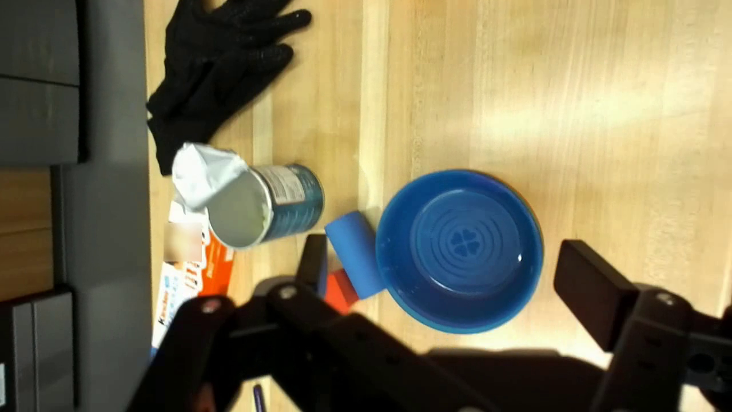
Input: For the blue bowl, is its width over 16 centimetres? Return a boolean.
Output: False
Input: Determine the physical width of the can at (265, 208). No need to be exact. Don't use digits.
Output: Six centimetres.
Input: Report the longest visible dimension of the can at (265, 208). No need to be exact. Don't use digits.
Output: Eleven centimetres.
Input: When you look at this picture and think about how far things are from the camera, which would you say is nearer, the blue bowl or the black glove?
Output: The blue bowl.
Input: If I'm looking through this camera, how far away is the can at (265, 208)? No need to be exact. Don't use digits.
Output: Thirty-seven centimetres.
